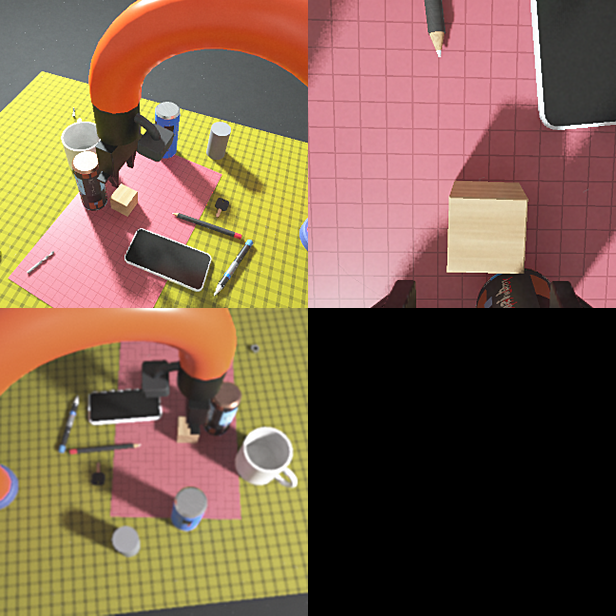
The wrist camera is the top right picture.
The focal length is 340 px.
Which has more distance from the camera: the spot at [379, 271] or the cube near [487, 227]?
Answer:
The spot at [379, 271]
I'd like the distance from the camera to the spot at [454, 103]. Round it.
Answer:
Approximately 21cm
Guess how far the spot at [488, 184] is from the lens. Round it.
Answer:
Approximately 20cm
camera to the spot at [580, 122] distance pls
Round it.
Answer:
Approximately 20cm
What's the distance between the phone near [594, 9] and the cube near [487, 227]? Round it.
Answer:
Approximately 14cm
Compute the depth of the phone near [594, 9] in camera coordinates. Round it.
Answer:
Approximately 19cm
In this picture, how far from the camera is the spot at [541, 166]? Round it.
Answer:
Approximately 21cm
